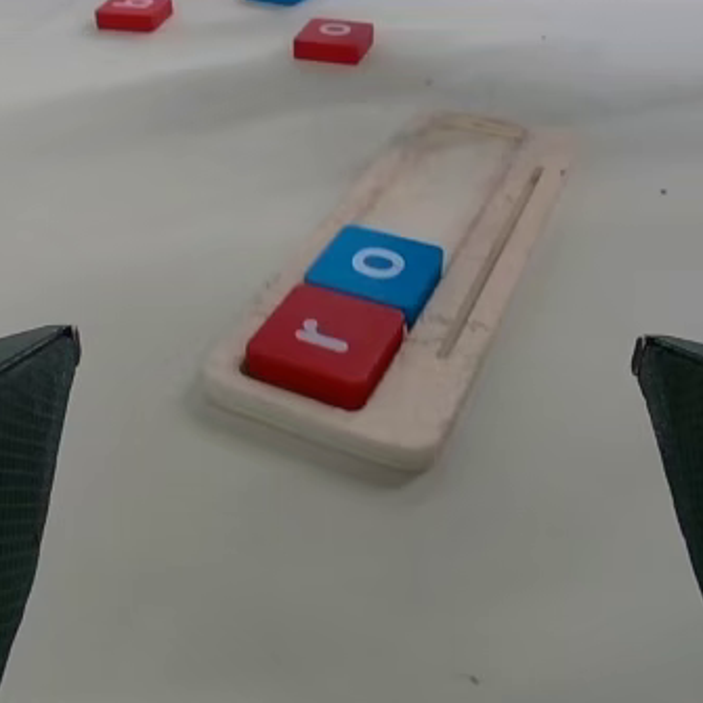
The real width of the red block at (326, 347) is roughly 2.9 cm.
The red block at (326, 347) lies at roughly 17.8 cm from the camera.
